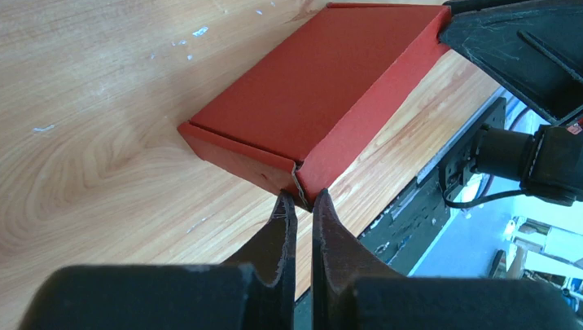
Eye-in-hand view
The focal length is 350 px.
Q: What's the z-distance of point (x=204, y=54) from the camera, in centimetres? Format: JSON
A: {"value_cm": 17.6}
Q: Work out how far point (x=0, y=29) is from the camera's viewpoint. Measure in centimetres. Format: JSON
A: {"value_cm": 12.3}
Q: Work out whether point (x=483, y=167) or point (x=405, y=43) is the more distant one. Format: JSON
A: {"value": "point (x=483, y=167)"}
Q: How far is point (x=294, y=29) from where the picture was taken, in centimetres? Format: JSON
A: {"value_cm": 21.1}
Q: Range to point (x=74, y=126), in centimetres? Format: JSON
A: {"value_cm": 14.6}
